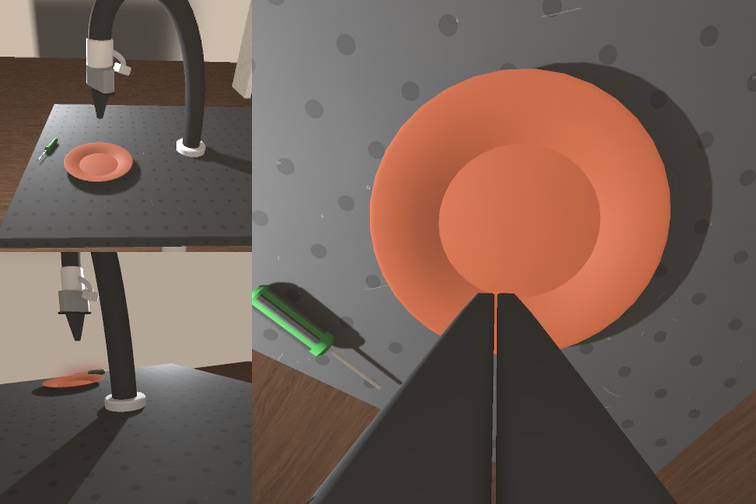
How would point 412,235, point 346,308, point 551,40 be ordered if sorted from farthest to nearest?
point 346,308, point 412,235, point 551,40

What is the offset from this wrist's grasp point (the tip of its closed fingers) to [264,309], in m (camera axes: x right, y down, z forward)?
(-0.162, 0.020, 0.131)

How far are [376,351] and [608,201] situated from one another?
20.9 centimetres

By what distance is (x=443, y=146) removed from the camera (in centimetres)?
23.1

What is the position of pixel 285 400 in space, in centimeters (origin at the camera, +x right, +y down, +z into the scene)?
(-81.8, 55.8, 142.4)

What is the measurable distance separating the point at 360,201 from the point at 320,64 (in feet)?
0.271

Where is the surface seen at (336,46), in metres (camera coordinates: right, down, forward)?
(-0.096, -0.118, 0.217)

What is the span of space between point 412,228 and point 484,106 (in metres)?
0.089

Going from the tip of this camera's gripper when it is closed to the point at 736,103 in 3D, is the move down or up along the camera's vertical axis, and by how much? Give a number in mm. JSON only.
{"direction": "up", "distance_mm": 112}

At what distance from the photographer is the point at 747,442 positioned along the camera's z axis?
1.597 metres

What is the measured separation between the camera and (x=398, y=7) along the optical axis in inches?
8.31

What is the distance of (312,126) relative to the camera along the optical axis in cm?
23.4

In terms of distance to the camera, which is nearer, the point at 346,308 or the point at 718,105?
the point at 718,105

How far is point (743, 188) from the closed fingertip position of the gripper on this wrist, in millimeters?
219

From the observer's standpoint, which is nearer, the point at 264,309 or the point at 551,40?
the point at 551,40

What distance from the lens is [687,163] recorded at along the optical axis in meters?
0.251

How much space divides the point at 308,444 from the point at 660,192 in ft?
5.722

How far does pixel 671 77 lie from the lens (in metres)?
0.230

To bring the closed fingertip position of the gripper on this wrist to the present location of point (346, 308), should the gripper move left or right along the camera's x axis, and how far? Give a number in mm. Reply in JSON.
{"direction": "left", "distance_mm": 115}

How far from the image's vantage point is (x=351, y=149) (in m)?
0.240

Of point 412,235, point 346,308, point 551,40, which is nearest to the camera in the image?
point 551,40

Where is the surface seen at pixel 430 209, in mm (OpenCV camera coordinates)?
(-48, -28, 250)

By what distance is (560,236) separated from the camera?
0.263m

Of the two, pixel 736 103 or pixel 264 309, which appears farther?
pixel 264 309

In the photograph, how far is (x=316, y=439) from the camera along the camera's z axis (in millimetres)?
1505

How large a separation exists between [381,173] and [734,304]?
0.275 meters

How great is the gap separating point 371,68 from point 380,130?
0.114 feet
